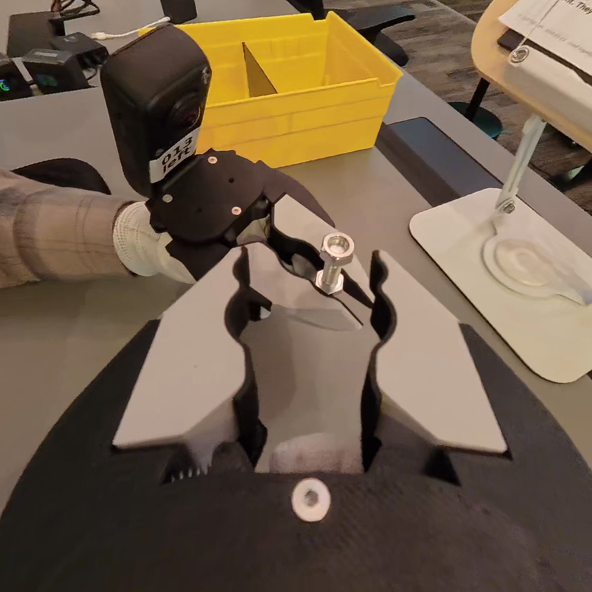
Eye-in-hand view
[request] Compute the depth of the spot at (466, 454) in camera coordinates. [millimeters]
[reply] 60 millimeters.
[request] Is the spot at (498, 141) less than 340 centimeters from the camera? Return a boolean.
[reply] True
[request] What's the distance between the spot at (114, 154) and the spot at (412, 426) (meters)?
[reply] 0.514 meters.
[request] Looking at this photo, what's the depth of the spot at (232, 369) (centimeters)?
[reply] 7.8 centimeters.
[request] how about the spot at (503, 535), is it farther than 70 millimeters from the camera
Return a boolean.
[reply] False
